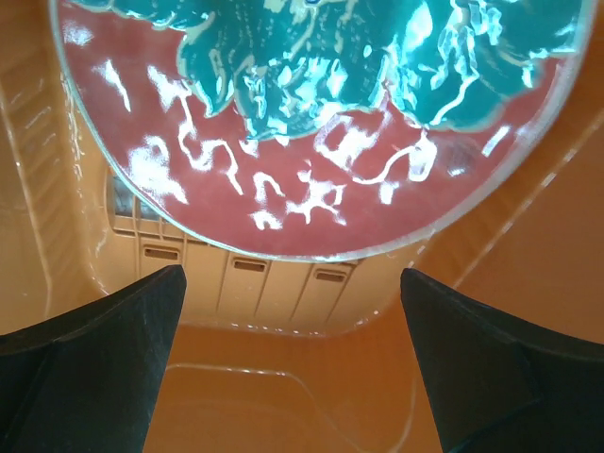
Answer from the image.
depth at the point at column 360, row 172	212 mm.
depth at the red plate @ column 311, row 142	201 mm.
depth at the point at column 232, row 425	271 mm.
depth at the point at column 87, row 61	170 mm.
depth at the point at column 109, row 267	272 mm.
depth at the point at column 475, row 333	88 mm.
